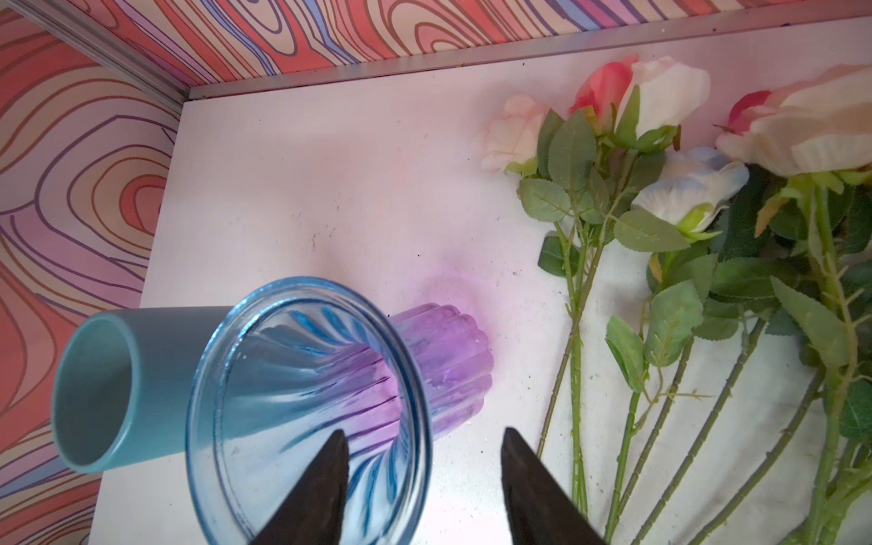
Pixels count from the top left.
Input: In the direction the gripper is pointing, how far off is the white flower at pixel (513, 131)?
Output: The remaining forward travel before the fingers are even with the white flower at pixel (513, 131) is 233 mm.
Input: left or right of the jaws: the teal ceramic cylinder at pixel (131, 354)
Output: Horizontally, the teal ceramic cylinder at pixel (131, 354) is offset from the gripper to the left.
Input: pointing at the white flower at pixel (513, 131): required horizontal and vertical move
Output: To aim the arm at the white flower at pixel (513, 131), jog it 88 mm right and 70 mm up.
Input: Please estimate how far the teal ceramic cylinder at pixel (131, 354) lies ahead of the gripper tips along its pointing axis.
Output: The teal ceramic cylinder at pixel (131, 354) lies ahead of the gripper tips, along the gripper axis, by 50 mm.
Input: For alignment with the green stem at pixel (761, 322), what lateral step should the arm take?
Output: The left/right displacement of the green stem at pixel (761, 322) relative to the tool tip is 249 mm right.
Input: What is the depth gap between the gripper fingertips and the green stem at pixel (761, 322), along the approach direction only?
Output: The green stem at pixel (761, 322) lies ahead of the gripper tips, along the gripper axis, by 116 mm.
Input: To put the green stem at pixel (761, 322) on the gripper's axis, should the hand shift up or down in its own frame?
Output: For pointing at the green stem at pixel (761, 322), the required vertical shift in gripper coordinates is down.
